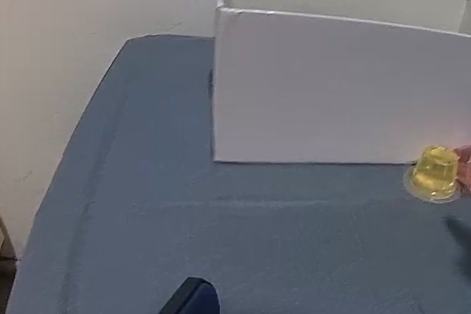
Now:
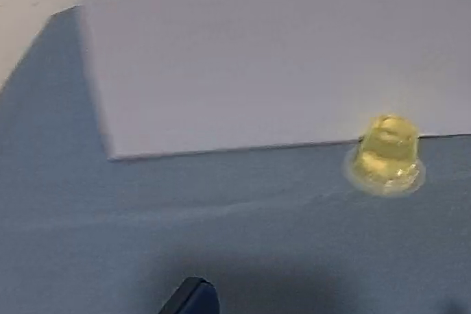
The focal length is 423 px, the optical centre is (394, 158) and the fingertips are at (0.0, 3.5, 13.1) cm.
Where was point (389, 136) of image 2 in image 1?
[437, 161]
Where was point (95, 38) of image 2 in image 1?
[220, 70]
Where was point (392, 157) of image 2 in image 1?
[438, 176]
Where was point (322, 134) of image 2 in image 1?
[376, 157]
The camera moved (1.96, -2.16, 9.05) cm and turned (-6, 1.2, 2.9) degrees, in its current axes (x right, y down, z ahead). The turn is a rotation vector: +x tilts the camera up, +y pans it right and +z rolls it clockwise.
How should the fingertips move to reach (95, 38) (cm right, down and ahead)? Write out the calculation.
In image 1: (220, 70)
Lens distortion: too large to triangulate
Depth ~ 15.6 cm
Right of the camera ~ -14.1 cm
Down from the camera ~ -5.6 cm
From the fingertips = (right, down, depth) - fingertips = (-14.1, -5.6, 15.6) - (0.0, 3.5, 13.1) = (-14.1, -9.1, 2.5) cm
Would the fingertips close on that exact spot? no
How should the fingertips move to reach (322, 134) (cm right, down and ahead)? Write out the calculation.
In image 1: (376, 157)
Lens distortion: small
With the camera's turn undone = (376, 157) rotated by (6, -1.2, -2.9) degrees = (366, 114)
Shift in x = 366 - 322 = 44 px
Pixels from centre = 366 - 394 = -28 px
Depth = (focal length * move right - pixels from centre * move ahead) / shift = (423 * 1.96 - (-28) * 9.05) / 44 = (829.08 - (-253.4)) / 44 = 1082.48 / 44 = 24.6 cm
Right of the camera = (x - centre x) * depth / focal length = (322 - 394) * 24.6 / 423 = -4.2 cm
Down from the camera = (y - centre y) * depth / focal length = (134 - 158) * 24.6 / 423 = -1.4 cm
From the fingertips = (right, down, depth) - fingertips = (-4.2, -1.4, 24.6) - (0.0, 3.5, 13.1) = (-4.2, -4.9, 11.5) cm
Would the fingertips close on that exact spot? no
